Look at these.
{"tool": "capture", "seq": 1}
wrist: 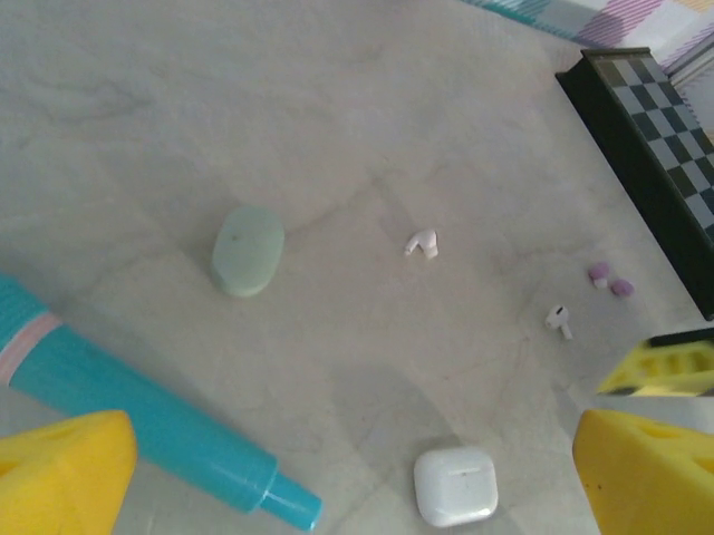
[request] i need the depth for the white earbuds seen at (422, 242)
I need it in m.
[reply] 0.358 metres
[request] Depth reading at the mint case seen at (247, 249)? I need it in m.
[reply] 0.271 metres
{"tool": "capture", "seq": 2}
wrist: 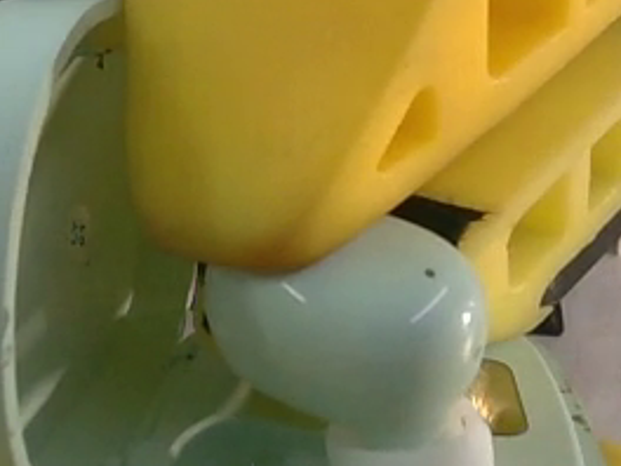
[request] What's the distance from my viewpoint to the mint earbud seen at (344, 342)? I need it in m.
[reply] 0.062 metres
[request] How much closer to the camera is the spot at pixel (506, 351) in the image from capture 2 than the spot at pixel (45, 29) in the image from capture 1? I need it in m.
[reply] 0.206 metres
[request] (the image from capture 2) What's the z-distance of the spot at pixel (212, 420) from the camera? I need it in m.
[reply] 0.074 metres
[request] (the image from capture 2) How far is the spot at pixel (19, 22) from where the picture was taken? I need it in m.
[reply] 0.061 metres
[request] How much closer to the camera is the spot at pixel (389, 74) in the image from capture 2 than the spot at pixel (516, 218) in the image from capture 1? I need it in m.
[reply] 0.370 metres
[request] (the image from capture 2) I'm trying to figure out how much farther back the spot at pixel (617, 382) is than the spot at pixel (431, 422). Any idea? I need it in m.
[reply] 0.422 metres
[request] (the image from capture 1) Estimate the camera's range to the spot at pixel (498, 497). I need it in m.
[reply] 0.309 metres
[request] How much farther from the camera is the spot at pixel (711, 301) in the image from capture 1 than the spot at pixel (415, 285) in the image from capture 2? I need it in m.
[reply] 0.434 metres
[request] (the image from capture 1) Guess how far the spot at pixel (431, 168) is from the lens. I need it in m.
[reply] 0.405 metres
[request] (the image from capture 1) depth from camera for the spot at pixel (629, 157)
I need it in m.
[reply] 0.524 metres
